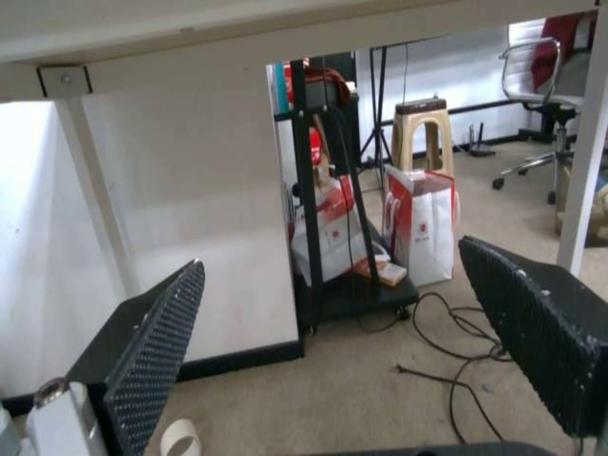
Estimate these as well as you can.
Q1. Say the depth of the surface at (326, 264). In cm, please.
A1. Depth: 108.7 cm.

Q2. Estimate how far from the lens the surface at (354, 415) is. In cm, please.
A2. 78.8 cm, roughly.

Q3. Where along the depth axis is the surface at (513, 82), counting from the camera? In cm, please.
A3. It's about 185.0 cm away.

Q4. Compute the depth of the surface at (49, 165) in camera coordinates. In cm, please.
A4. Somewhere near 78.7 cm.

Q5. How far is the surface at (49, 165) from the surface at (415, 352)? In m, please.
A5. It's about 1.084 m.

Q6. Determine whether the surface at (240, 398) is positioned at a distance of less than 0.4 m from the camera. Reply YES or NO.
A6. NO

